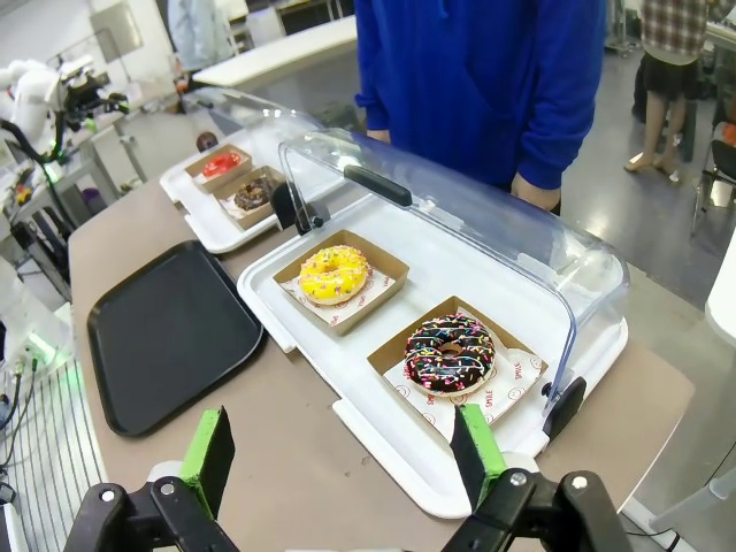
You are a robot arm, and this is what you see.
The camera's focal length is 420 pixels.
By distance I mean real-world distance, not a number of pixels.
The straight-line distance between the point at (316, 401) and the point at (664, 431) is 383 millimeters.
The distance between the camera and the point at (374, 357) comes out to 449 millimeters.
Of the point at (76, 353) and the point at (316, 401), the one sitting further away is the point at (76, 353).
The distance between the lens and the point at (377, 120) is 746 millimeters.
From the look of it, the point at (498, 158) is 625 millimeters from the camera.
The point at (367, 234) and the point at (664, 431) differ in depth, and the closer of them is the point at (664, 431).
